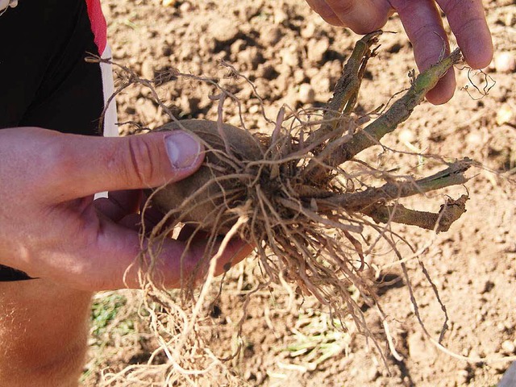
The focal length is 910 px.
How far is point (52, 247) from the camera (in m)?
0.357
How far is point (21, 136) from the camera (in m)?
0.346
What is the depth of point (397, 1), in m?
0.469
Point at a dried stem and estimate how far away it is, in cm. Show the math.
Location: (385, 119)
Edges: (310, 179), (459, 55)
Apparent size = sqrt((459 - 310)^2 + (179 - 55)^2) = 194 px
Actual size ≈ 8.2 cm
Distance = focal length * actual size / apparent size = 910 * 8.2 / 194 = 38.5 cm
